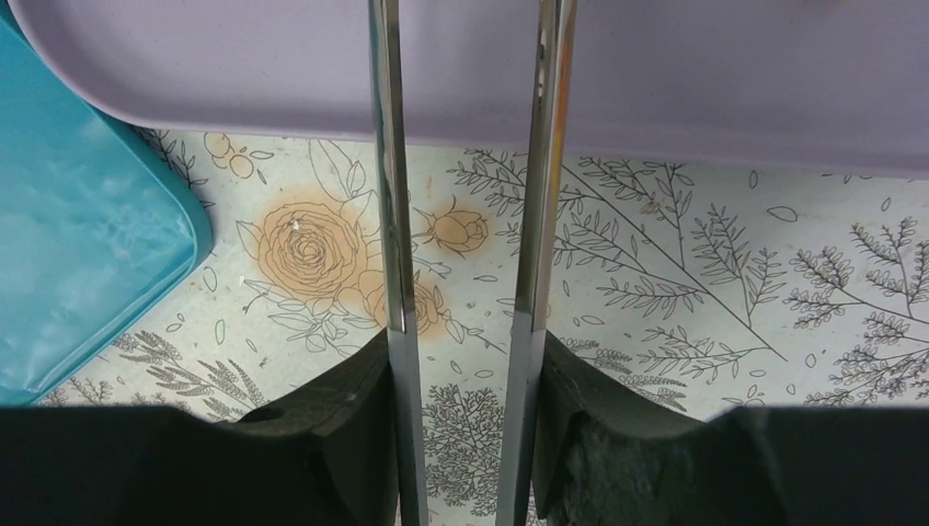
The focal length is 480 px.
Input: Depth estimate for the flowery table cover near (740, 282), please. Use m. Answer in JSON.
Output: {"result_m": 0.176}
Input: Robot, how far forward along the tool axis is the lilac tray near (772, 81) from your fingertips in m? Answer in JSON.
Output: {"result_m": 0.053}
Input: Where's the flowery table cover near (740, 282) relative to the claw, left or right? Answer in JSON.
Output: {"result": "right"}
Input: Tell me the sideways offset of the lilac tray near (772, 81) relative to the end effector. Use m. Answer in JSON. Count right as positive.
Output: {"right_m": 0.093}
